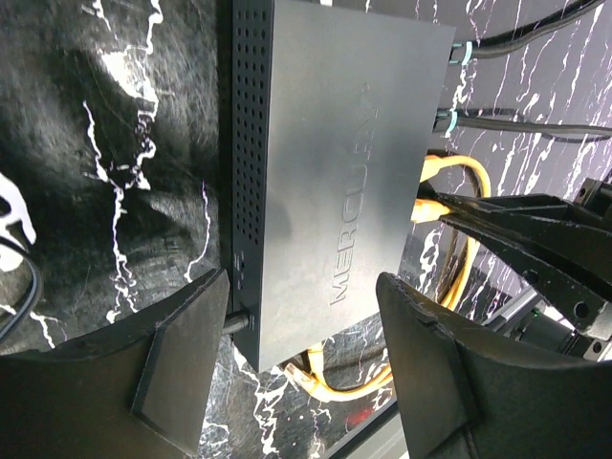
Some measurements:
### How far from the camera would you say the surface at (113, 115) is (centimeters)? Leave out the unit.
11.8

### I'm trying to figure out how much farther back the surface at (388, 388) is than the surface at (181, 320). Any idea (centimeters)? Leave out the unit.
27.7

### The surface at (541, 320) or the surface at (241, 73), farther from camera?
surface at (541, 320)

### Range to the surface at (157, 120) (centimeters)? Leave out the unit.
12.7

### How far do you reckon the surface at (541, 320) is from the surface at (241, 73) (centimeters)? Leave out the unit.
62.3

